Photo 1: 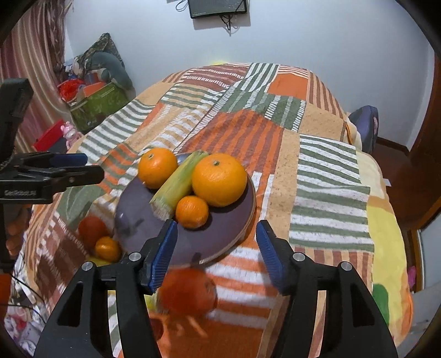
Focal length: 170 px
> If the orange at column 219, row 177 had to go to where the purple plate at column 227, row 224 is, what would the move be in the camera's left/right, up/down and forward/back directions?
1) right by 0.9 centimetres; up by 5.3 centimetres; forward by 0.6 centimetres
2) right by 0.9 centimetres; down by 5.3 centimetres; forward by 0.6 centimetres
2
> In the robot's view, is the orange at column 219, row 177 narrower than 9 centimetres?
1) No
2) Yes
2
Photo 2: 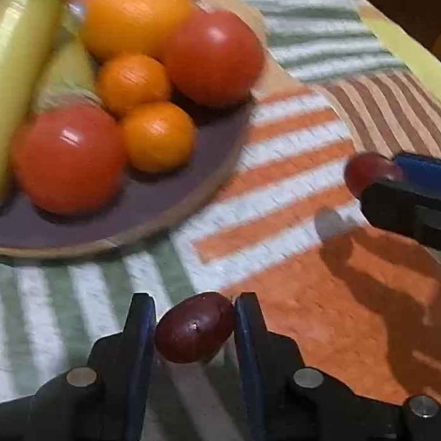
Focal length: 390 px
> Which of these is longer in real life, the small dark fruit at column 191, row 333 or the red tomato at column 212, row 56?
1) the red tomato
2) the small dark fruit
1
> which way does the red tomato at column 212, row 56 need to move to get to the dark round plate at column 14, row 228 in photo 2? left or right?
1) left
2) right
1
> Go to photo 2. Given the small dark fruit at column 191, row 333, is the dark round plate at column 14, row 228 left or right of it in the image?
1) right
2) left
2
